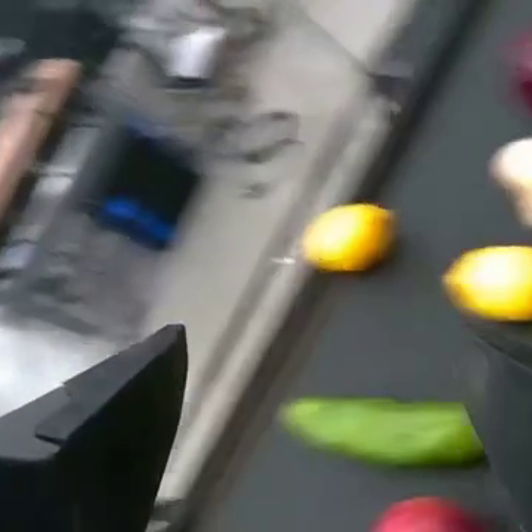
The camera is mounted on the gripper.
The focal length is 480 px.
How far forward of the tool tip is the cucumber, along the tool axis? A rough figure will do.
7in

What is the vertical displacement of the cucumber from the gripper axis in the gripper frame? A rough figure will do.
Down 7in

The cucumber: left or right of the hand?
Right

